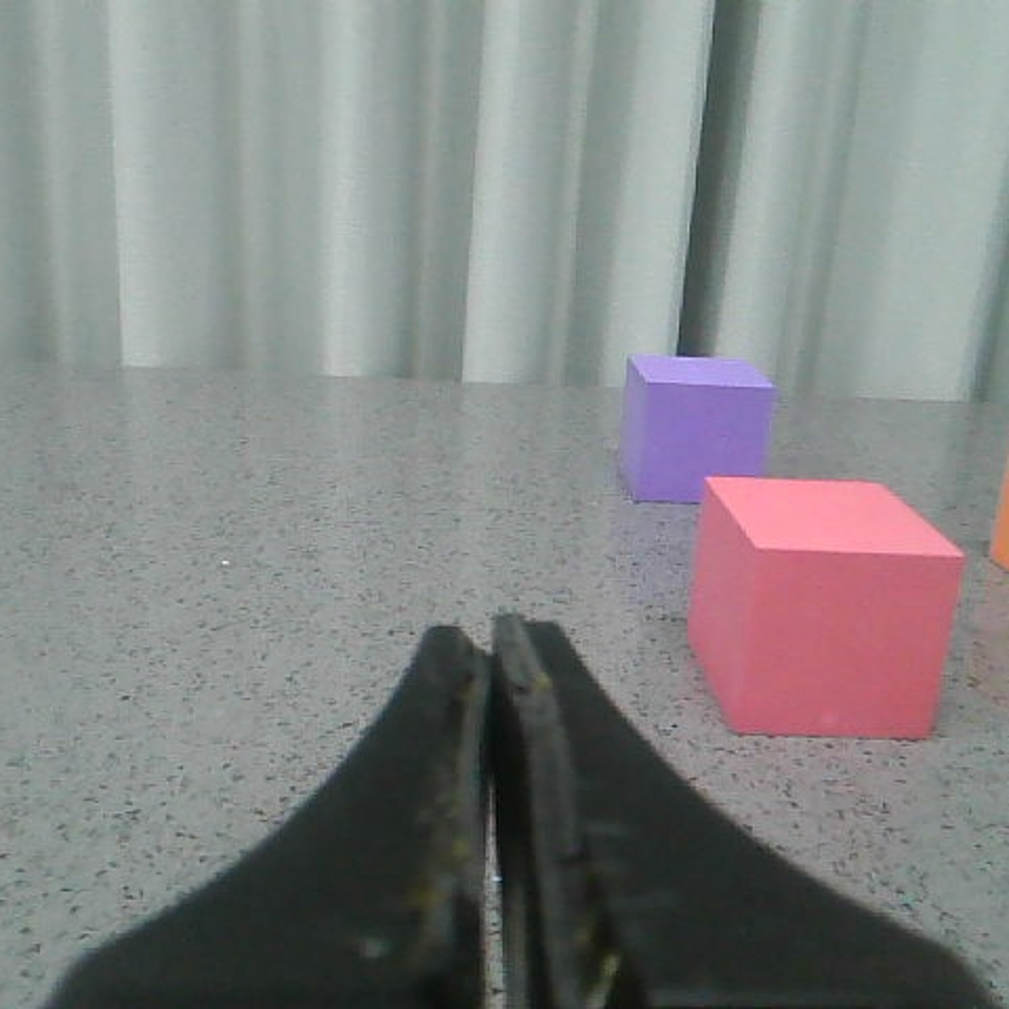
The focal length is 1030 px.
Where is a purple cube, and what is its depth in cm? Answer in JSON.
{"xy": [698, 410], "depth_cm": 47.8}
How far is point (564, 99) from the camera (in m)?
0.649
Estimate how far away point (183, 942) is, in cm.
5.7
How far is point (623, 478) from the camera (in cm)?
51.6
